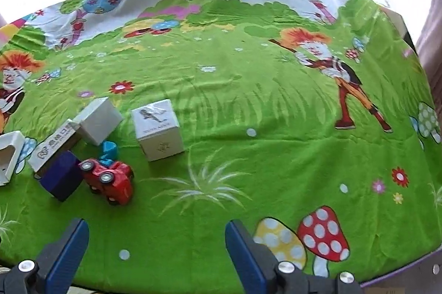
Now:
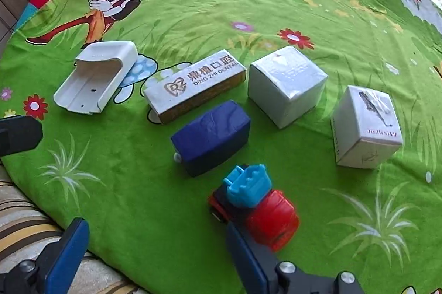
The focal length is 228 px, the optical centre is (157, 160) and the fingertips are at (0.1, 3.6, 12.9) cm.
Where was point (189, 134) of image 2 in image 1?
[47, 178]
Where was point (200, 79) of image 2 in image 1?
[55, 143]
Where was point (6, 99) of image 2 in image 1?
out of view
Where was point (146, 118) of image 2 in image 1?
[33, 177]
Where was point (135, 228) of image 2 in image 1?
[39, 241]
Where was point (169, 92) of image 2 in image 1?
[40, 157]
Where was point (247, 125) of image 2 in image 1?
[76, 162]
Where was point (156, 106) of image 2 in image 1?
[34, 168]
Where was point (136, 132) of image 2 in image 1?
[30, 187]
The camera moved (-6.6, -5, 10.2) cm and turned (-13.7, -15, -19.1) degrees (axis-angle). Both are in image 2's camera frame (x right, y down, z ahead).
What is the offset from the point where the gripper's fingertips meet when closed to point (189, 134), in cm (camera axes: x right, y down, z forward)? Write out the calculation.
In image 1: (47, 178)
Lens distortion: too large to triangulate
Estimated depth ~ 13.6 cm
Right of the camera = (x - centre x) * depth / focal length = (189 - 157) * 13.6 / 228 = 1.9 cm
Down from the camera = (y - centre y) * depth / focal length = (134 - 160) * 13.6 / 228 = -1.6 cm
From the fingertips = (right, down, depth) - fingertips = (1.9, -1.6, 13.6) - (0.1, 3.6, 12.9) = (1.8, -5.2, 0.7) cm
Between the fingers? no
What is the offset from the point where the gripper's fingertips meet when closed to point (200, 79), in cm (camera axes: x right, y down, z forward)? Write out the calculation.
In image 1: (55, 143)
Lens distortion: too large to triangulate
Estimated depth ~ 16.3 cm
Right of the camera ~ 3.3 cm
Down from the camera ~ -6.2 cm
From the fingertips = (right, down, depth) - fingertips = (3.3, -6.2, 16.3) - (0.1, 3.6, 12.9) = (3.2, -9.8, 3.4) cm
Between the fingers? no
